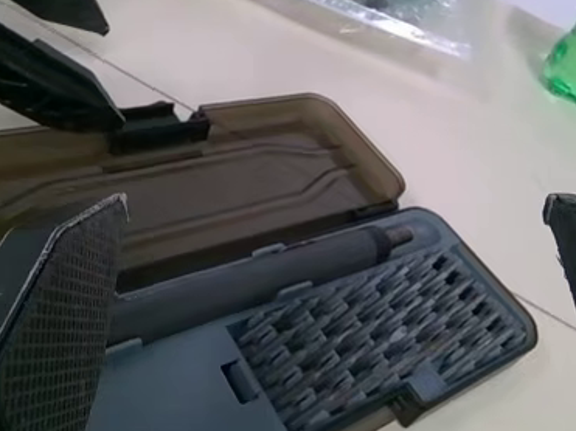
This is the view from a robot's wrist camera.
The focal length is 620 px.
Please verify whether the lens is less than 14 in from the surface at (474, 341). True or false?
True.
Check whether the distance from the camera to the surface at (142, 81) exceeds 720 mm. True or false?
False.
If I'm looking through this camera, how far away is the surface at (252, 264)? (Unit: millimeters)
The camera is 245 mm from the surface at (252, 264).
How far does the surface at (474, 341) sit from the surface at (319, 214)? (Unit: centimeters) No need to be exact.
Close to 9 cm.
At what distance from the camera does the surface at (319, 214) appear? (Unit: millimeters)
286 mm, roughly.
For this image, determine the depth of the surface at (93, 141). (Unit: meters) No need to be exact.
I'd estimate 0.27 m.
